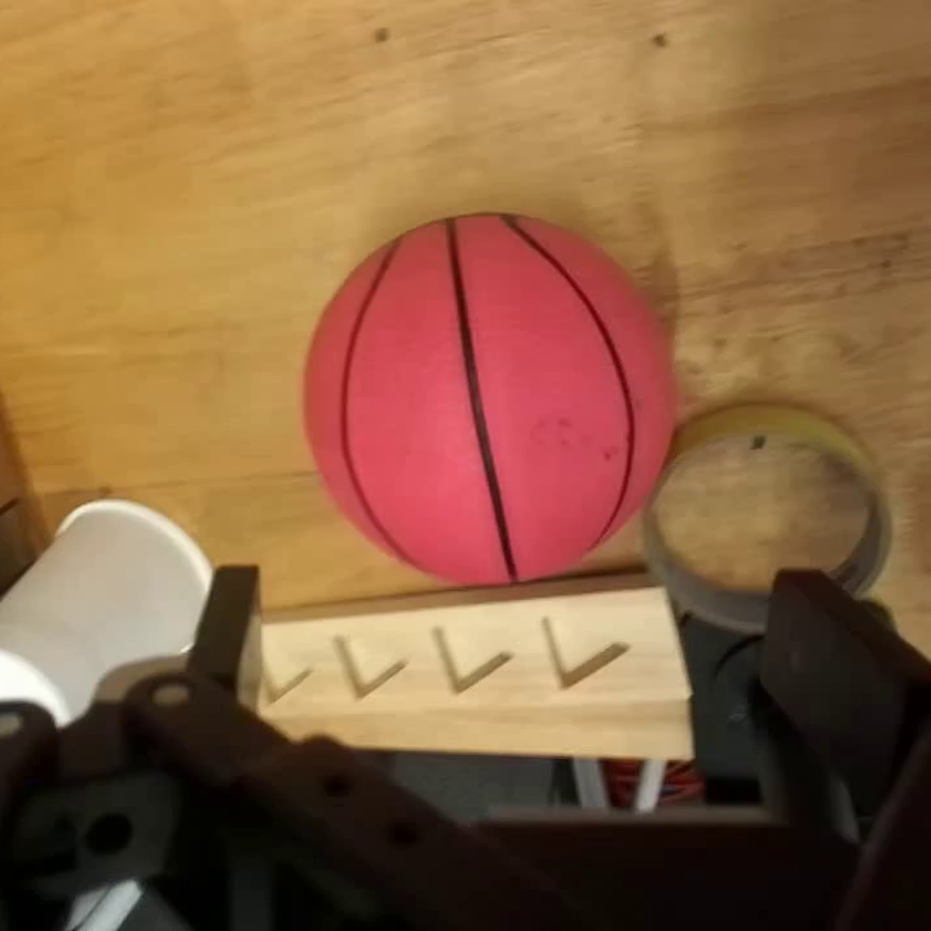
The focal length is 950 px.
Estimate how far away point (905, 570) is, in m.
0.350
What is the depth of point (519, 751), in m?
0.437
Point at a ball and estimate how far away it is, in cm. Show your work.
Pixel: (492, 396)
Edges: (346, 515), (629, 279)
Apparent span = √((629 - 346)² + (515 - 279)²) = 368 px
Real span ≈ 11.4 cm
Depth = focal length × real span / apparent span = 950 × 11.4 / 368 = 29.4 cm
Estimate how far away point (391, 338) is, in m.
0.280
